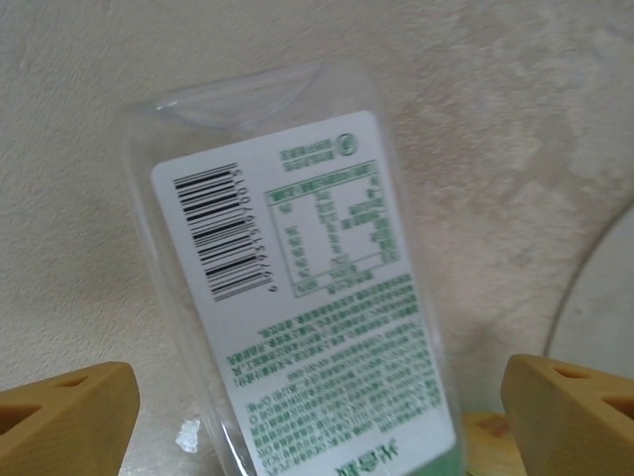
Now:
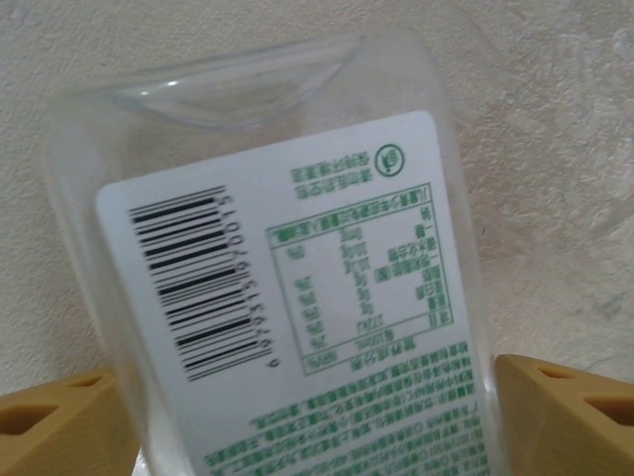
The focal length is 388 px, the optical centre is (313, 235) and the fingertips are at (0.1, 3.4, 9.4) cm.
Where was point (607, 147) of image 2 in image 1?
[502, 130]
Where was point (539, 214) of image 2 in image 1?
[455, 187]
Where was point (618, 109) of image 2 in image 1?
[506, 100]
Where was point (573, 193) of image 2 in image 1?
[480, 169]
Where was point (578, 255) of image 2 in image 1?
[491, 217]
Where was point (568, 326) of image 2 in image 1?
[491, 276]
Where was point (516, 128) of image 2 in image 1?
[428, 120]
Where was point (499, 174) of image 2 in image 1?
[419, 157]
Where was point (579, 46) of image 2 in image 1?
[468, 53]
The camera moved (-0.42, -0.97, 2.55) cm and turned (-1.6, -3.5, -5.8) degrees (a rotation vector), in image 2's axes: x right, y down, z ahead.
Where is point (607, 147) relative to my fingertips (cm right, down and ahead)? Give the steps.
In image 1: (502, 130)
Lens distortion: small
Without the rotation = (502, 130) rotated by (1.6, 3.5, 5.8) degrees = (545, 136)
Shift in x = 545 - 607 = -62 px
Pixels from centre = 545 - 313 = 232 px
Depth = (focal length × move right - pixels from centre × move ahead) / shift = (388 × (-0.42) - 232 × 2.55) / (-62) = (-162.96 - 591.6) / (-62) = -754.56 / (-62) = 12.2 cm
Right of the camera ≈ 9.4 cm
Down from the camera ≈ -2.8 cm
From the fingertips = (right, down, depth) - fingertips = (9.4, -2.8, 12.2) - (0.1, 3.4, 9.4) = (9.3, -6.2, 2.8) cm
Between the fingers? no
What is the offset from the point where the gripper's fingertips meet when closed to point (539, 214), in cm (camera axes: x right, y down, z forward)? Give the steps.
In image 1: (455, 187)
Lens distortion: small
Without the rotation = (455, 187) rotated by (1.6, 3.5, 5.8) degrees = (488, 191)
Shift in x = 488 - 539 = -51 px
Pixels from centre = 488 - 313 = 175 px
Depth = (focal length × move right - pixels from centre × move ahead) / shift = (388 × (-0.42) - 175 × 2.55) / (-51) = (-162.96 - 446.25) / (-51) = -609.21 / (-51) = 11.9 cm
Right of the camera = (x - centre x) × depth / focal length = (539 - 313) × 11.9 / 388 = 6.9 cm
Down from the camera = (y - centre y) × depth / focal length = (214 - 235) × 11.9 / 388 = -0.6 cm
From the fingertips = (right, down, depth) - fingertips = (6.9, -0.6, 11.9) - (0.1, 3.4, 9.4) = (6.8, -4.0, 2.5) cm
Between the fingers? no
